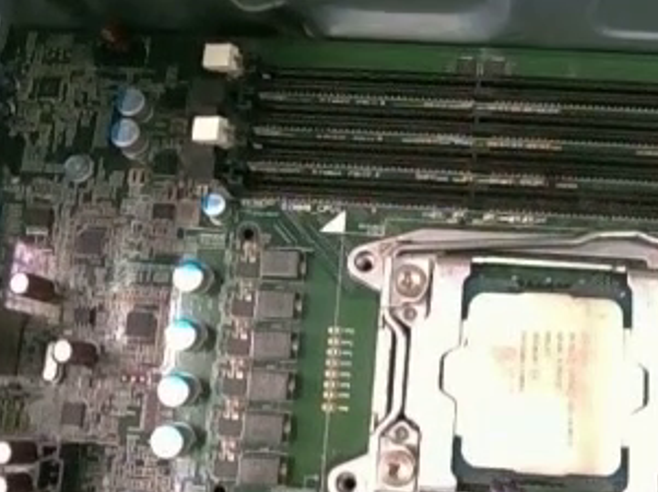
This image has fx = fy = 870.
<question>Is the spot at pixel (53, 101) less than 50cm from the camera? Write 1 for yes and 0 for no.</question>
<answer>1</answer>
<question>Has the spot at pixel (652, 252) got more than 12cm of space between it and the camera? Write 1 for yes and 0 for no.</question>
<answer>1</answer>
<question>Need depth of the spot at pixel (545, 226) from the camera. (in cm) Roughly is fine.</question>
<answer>23</answer>
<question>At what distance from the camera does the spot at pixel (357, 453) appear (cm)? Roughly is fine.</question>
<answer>23</answer>
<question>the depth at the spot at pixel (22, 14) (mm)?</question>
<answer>251</answer>
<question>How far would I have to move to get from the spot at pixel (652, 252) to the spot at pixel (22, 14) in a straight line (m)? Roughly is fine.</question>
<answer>0.19</answer>
